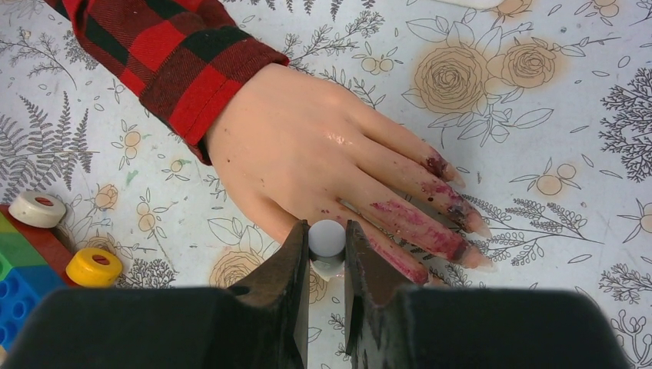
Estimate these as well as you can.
The depth of the surface at column 534, row 184 is 0.172 m.
In camera coordinates, the surface at column 177, row 69 has a depth of 0.169 m.
In this image, the depth of the surface at column 540, row 88 is roughly 0.178 m.
Between the surface at column 431, row 81 and the surface at column 263, row 128, the object deeper in the scene is the surface at column 431, row 81.
